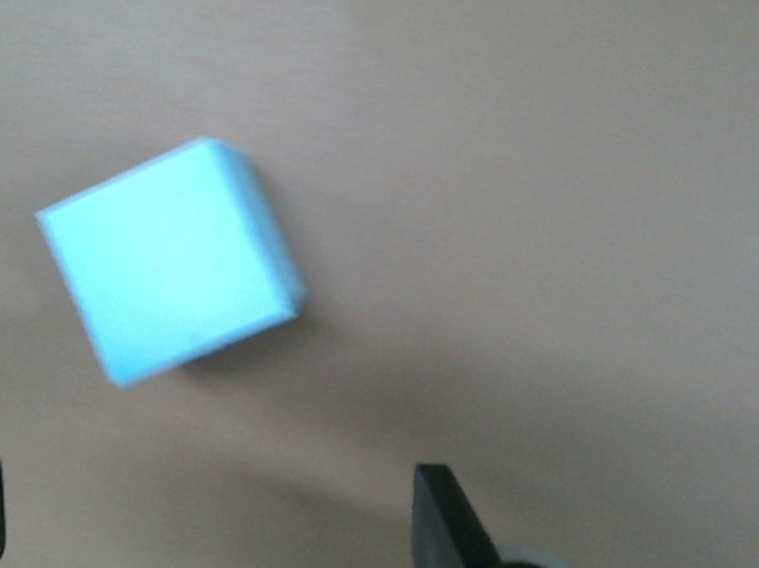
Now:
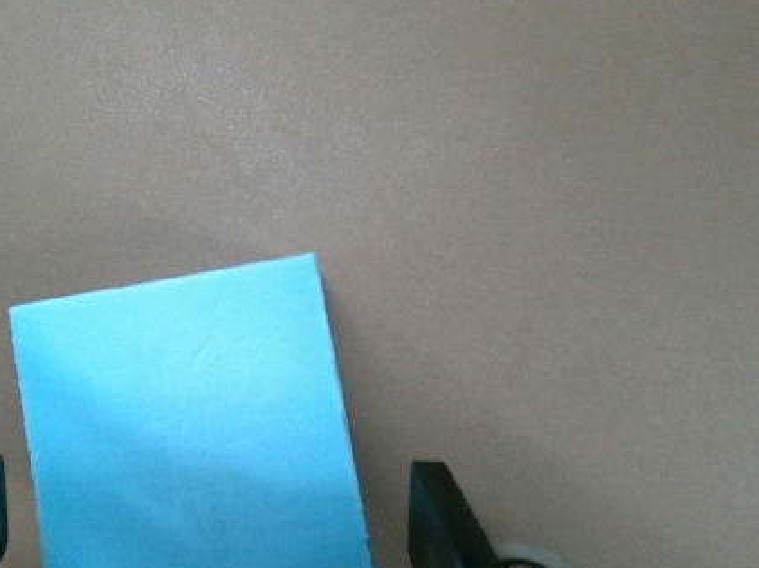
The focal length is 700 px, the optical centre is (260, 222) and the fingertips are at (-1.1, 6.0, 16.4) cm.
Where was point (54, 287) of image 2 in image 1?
[63, 192]
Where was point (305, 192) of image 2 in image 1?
[216, 80]
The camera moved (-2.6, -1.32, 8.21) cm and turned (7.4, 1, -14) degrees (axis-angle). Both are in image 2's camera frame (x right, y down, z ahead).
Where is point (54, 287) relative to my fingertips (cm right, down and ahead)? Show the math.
Match in image 1: (63, 192)
Lens distortion: small
Without the rotation = (63, 192) rotated by (-7.4, -1, 14) degrees = (52, 233)
Disparity in y = 233 - 287 = -54 px
Pixels from centre = 233 - 222 = 11 px
Depth = (focal length × move down - pixels from centre × move ahead) / disparity = (700 × (-1.32) - 11 × 8.21) / (-54) = (-924 - 90.31) / (-54) = -1014.31 / (-54) = 18.8 cm
Right of the camera = (x - centre x) × depth / focal length = (54 - 260) × 18.8 / 700 = -5.5 cm
Down from the camera = (y - centre y) × depth / focal length = (287 - 222) × 18.8 / 700 = 1.7 cm
Offset = (right, down, depth) - fingertips = (-5.5, 1.7, 18.8) - (-1.1, 6.0, 16.4) = (-4.4, -4.3, 2.4) cm
Between the fingers? no
